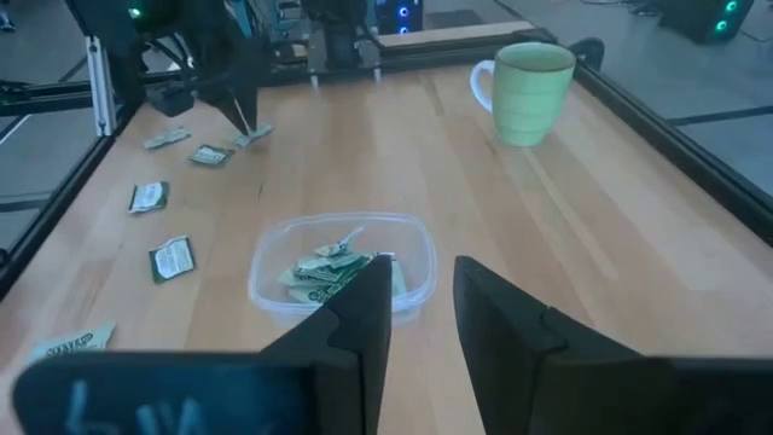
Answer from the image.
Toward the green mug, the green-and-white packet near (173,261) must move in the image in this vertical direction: up.
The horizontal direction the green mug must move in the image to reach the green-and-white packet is left.
